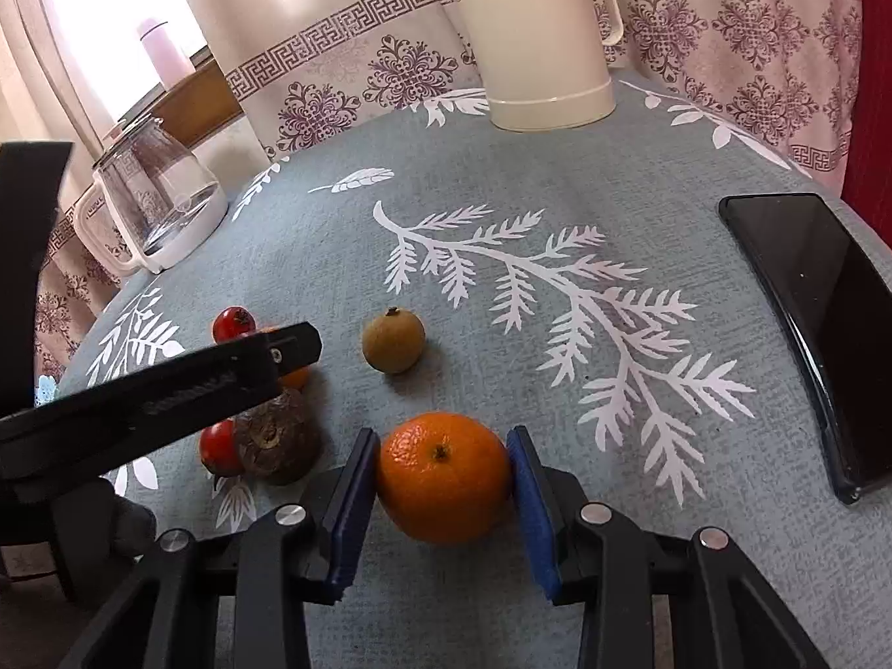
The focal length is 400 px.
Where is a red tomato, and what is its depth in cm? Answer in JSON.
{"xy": [234, 321], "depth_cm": 22.9}
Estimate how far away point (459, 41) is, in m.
0.447
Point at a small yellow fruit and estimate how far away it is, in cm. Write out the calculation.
Position in the image: (394, 339)
Edges: (366, 360), (421, 323)
Size in the image = √((421 − 366)² + (360 − 323)²) = 66 px
True size ≈ 2.9 cm
Distance from the camera = focal length × true size / size in the image = 400 × 2.9 / 66 = 17.6 cm
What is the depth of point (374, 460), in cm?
10.8
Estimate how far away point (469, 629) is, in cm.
9.8
